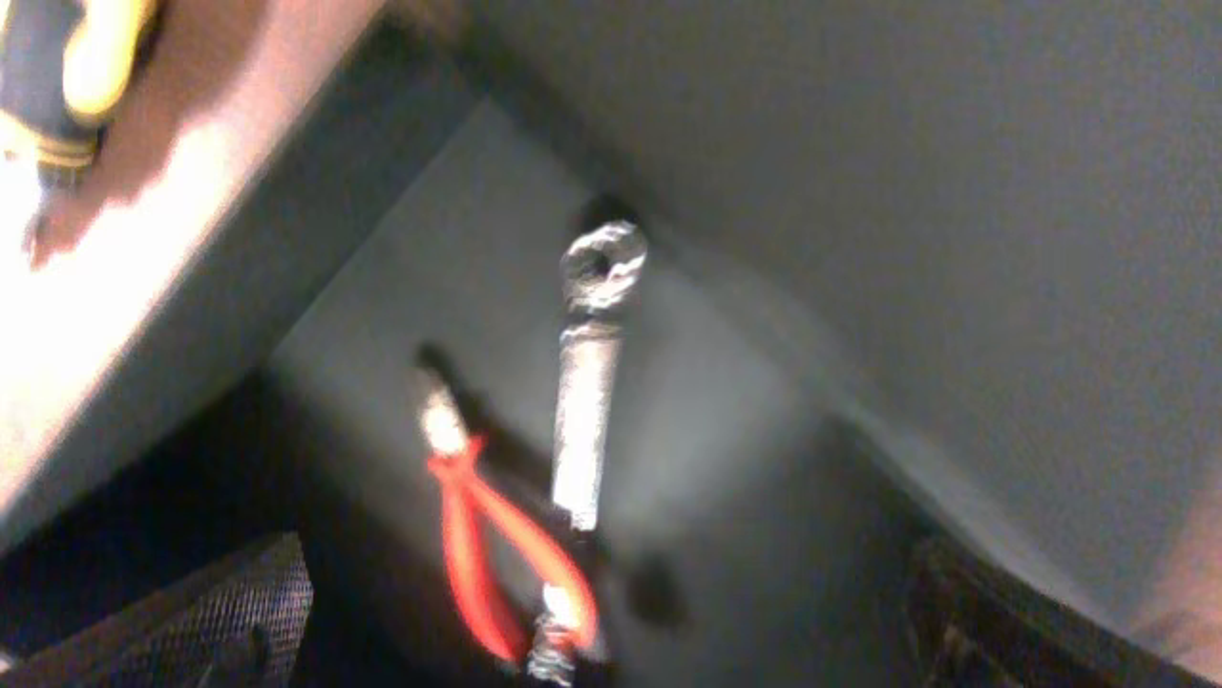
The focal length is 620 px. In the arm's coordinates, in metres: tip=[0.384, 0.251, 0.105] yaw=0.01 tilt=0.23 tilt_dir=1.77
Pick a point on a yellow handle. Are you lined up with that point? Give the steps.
Yellow handle: at (100, 50)
Spot straight below the gripper: (621, 379)
Error right in the image ≈ -0.146 m
Error up in the image ≈ 0.097 m
Image right, in the arm's axes = (cos(yaw), sin(yaw)) = (cos(0.01), sin(0.01)) = (1.000, 0.010)
Image up, in the arm's axes = (-sin(yaw), cos(yaw)) = (-0.010, 1.000)
Move = error right × image right + error up × image up = -0.146 × (1.000, 0.010) + 0.097 × (-0.010, 1.000) = (-0.147, 0.096) m
Target = tip + move = (0.384, 0.251) + (-0.147, 0.096) = (0.237, 0.347) m
Length of the move = √((-0.147)² + 0.096²) = 0.176 m
Lined up (within 0.02 m)? 0.176 ≥ 0.02, so no
